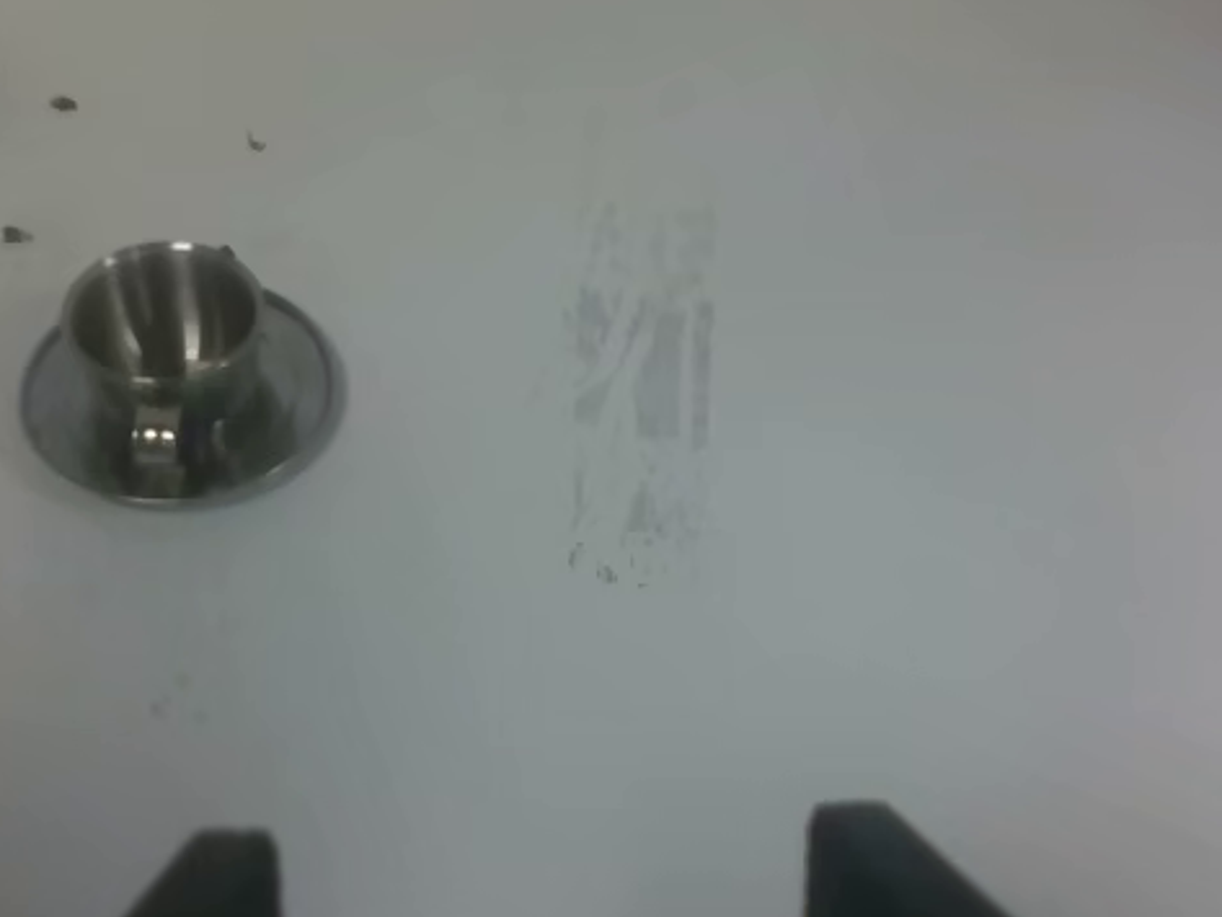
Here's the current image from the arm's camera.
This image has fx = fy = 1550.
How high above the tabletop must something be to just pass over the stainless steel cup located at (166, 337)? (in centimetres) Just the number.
4.1

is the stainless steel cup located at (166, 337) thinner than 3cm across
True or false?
False.

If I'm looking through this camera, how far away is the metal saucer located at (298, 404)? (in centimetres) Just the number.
46.5

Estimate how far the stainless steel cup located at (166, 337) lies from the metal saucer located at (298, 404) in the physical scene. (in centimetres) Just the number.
4.3

